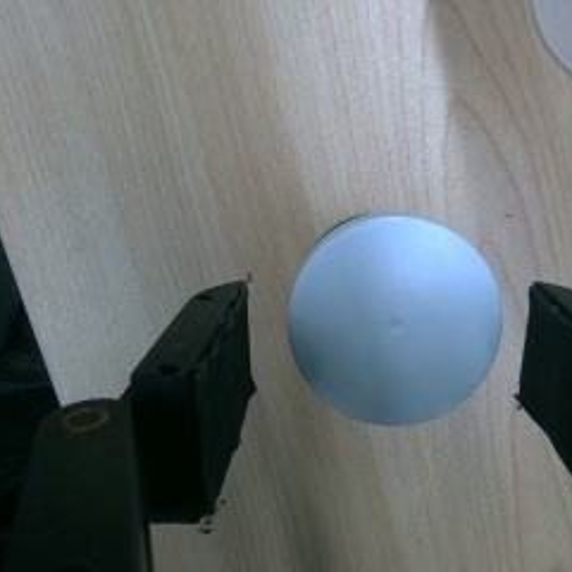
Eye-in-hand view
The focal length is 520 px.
Is the pale grey lid near (396, 294) more than 9 cm in width?
Options: Yes | No
No
For this image, determine the depth of the pale grey lid near (396, 294).
Options: 15.1 cm | 9.4 cm
9.4 cm
